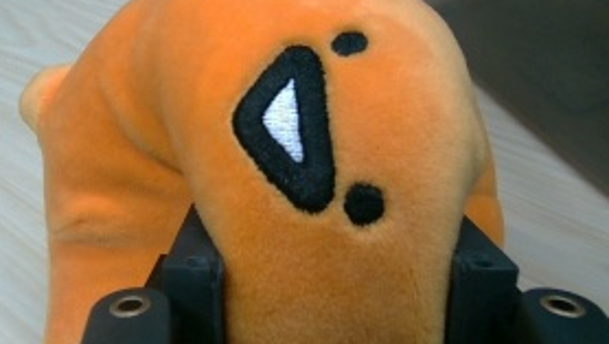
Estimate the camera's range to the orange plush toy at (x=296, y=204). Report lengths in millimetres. 74 millimetres
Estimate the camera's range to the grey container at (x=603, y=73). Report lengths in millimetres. 260 millimetres
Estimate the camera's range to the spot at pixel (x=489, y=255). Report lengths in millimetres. 78 millimetres
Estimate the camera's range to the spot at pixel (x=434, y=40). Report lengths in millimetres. 82 millimetres
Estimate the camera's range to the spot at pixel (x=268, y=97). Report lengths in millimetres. 78 millimetres
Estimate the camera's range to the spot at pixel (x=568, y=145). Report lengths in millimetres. 246 millimetres
